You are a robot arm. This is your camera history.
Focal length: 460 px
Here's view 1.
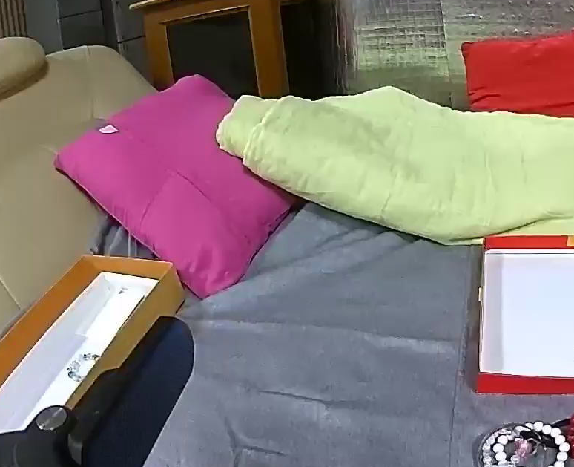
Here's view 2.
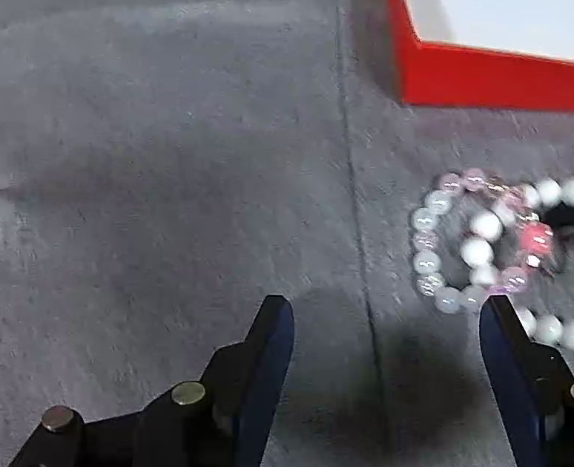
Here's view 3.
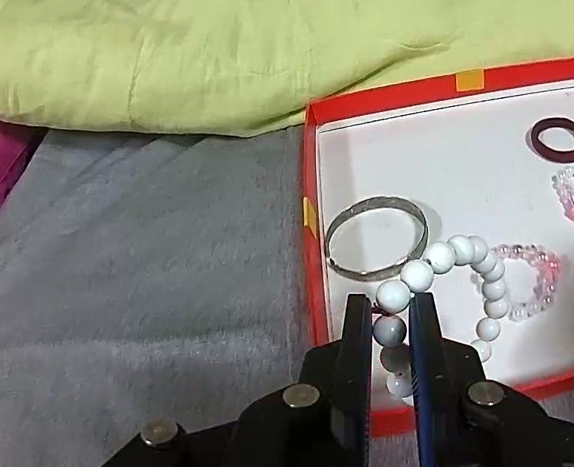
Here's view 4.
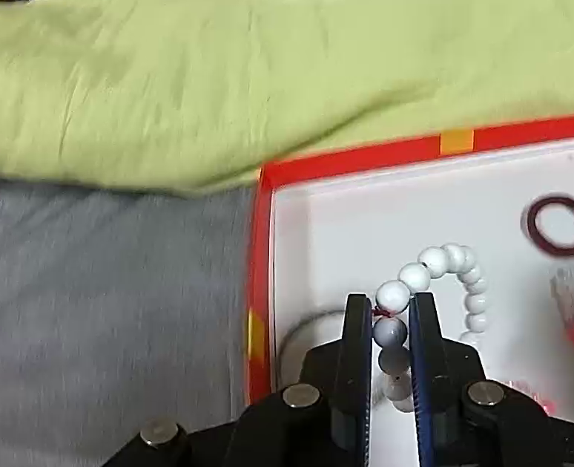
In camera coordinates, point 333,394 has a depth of 8.6 centimetres.
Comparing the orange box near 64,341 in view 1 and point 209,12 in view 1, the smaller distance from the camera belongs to the orange box near 64,341 in view 1.
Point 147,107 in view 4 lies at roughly 31.8 centimetres from the camera.
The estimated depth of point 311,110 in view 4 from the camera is 32.6 centimetres.
